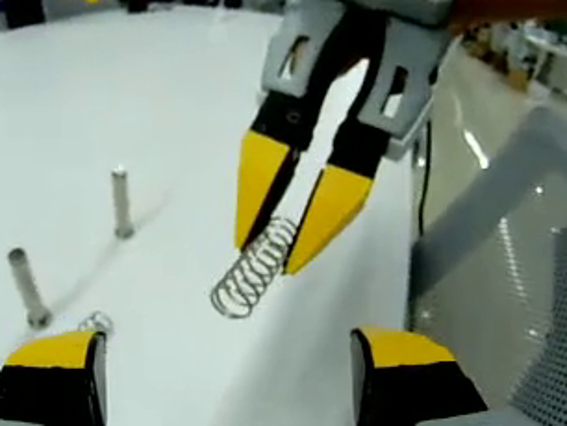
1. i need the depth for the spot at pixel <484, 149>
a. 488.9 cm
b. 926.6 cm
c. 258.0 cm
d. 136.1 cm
c
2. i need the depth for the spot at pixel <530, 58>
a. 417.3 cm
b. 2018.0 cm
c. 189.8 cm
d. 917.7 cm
a
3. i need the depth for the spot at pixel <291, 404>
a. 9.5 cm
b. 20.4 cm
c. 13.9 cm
b
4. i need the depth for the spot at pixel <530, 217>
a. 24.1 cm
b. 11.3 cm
a
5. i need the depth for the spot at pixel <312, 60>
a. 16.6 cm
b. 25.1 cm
a
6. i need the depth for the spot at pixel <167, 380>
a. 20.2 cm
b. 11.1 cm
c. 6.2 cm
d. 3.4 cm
a
